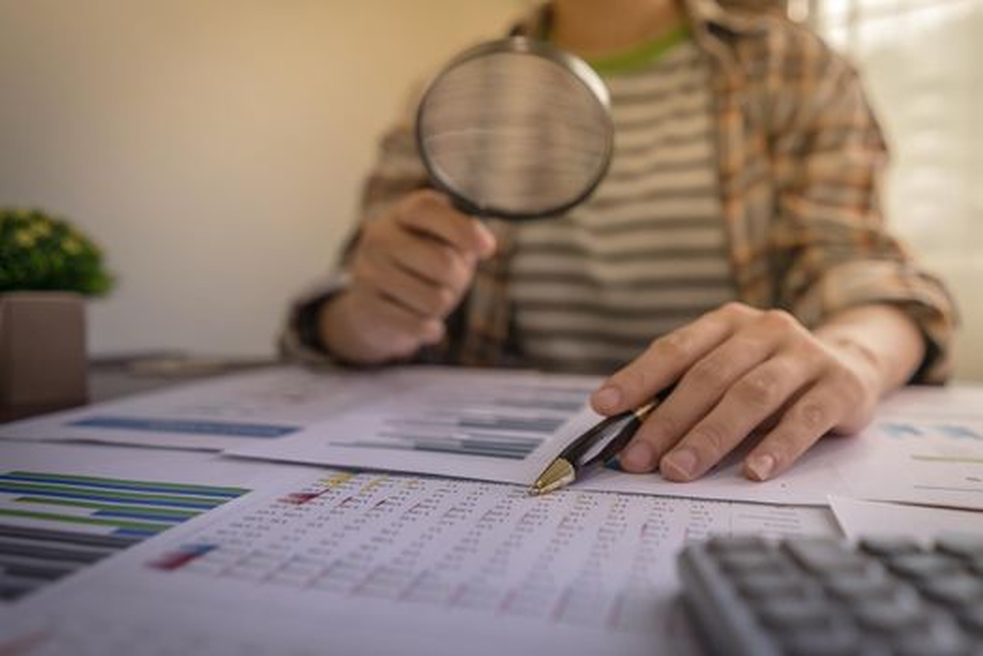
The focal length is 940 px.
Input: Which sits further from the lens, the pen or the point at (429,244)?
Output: the point at (429,244)
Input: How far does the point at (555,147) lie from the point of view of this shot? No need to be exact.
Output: 52 cm
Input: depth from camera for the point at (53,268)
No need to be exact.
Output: 52 cm
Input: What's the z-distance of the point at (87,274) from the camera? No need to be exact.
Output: 54 cm
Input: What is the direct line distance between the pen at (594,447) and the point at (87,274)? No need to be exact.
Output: 32 cm
